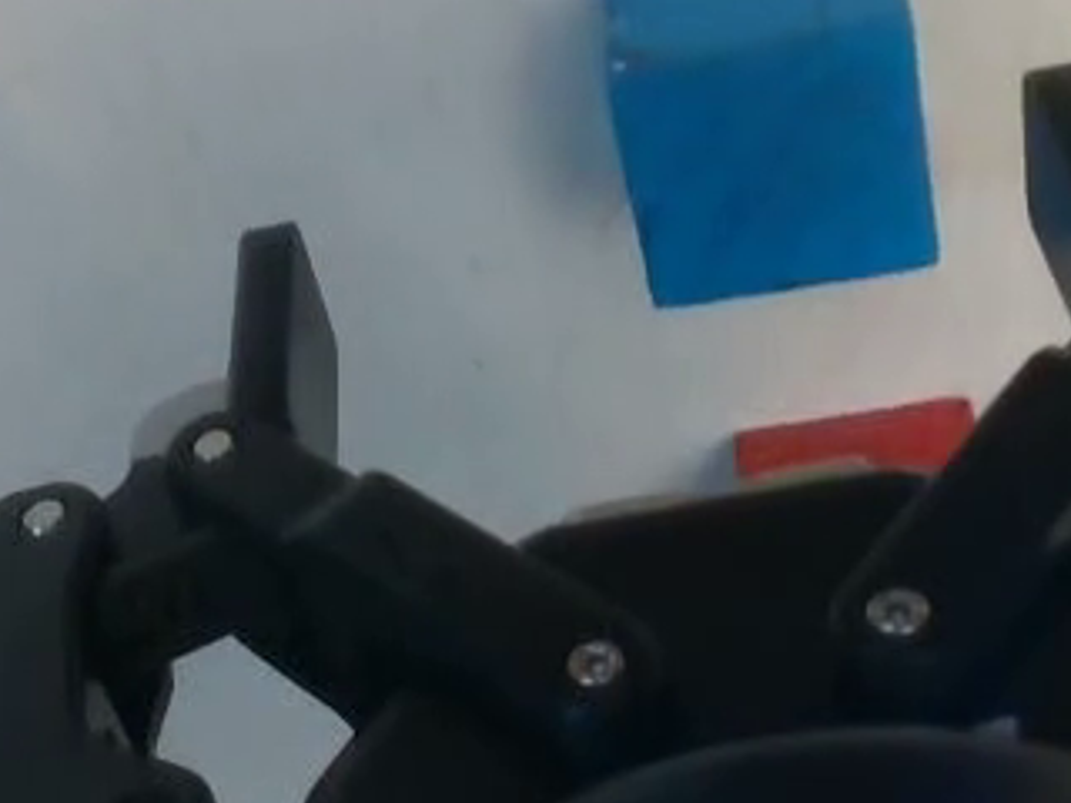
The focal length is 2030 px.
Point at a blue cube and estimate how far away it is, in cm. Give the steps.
Pixel: (758, 28)
Opposite edges: (613, 123), (913, 73)
Apparent size = √((913 − 613)² + (123 − 73)²) = 304 px
Actual size ≈ 4.7 cm
Distance from the camera = focal length × actual size ÷ apparent size = 2030 × 4.7 ÷ 304 = 31.4 cm
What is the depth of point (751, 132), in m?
0.328
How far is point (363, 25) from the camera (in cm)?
37.8
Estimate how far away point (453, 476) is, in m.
0.447
